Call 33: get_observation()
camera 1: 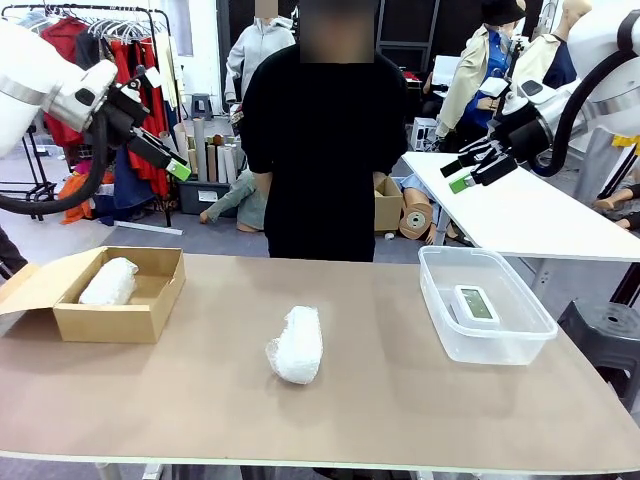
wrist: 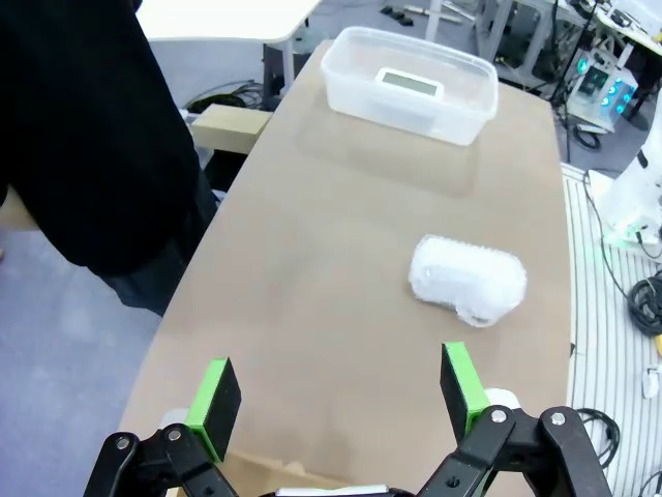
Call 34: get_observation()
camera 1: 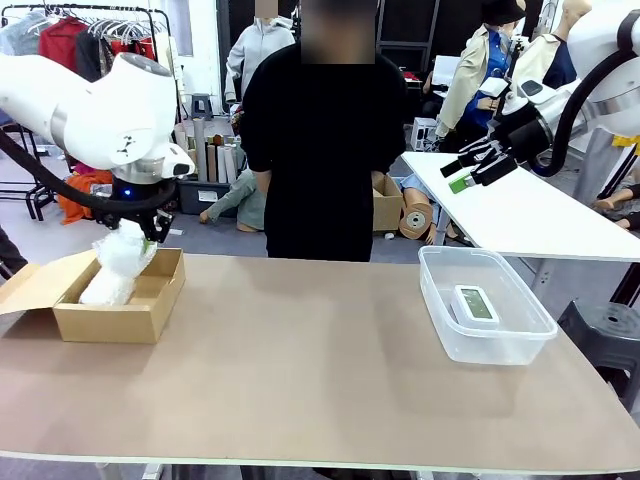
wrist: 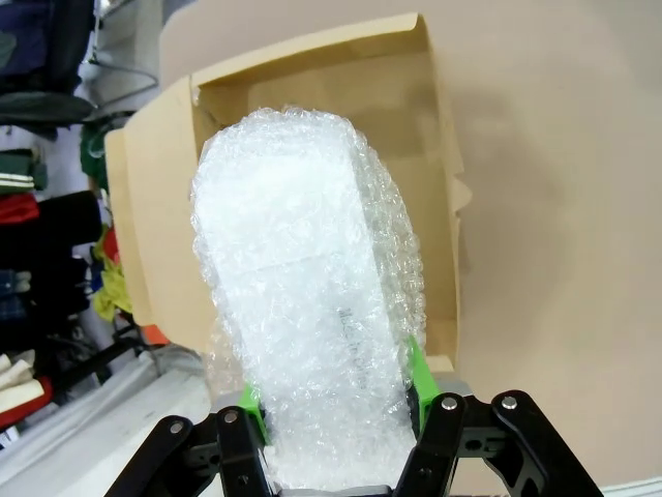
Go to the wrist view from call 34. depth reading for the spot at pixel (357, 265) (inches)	4.0
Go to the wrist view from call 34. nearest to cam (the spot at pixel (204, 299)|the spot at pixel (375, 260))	spot at pixel (375, 260)
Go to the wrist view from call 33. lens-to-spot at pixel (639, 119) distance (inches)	90.1
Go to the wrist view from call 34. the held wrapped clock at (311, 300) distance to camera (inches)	4.1
